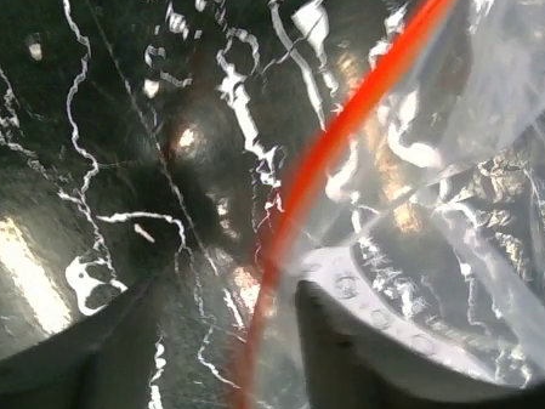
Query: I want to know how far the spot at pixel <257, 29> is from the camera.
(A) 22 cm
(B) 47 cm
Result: A
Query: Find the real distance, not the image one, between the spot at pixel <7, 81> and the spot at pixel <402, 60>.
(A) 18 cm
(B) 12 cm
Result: A
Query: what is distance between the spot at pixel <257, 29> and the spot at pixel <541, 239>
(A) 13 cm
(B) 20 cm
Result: B
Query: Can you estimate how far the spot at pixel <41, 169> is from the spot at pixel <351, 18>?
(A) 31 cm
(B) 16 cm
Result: B
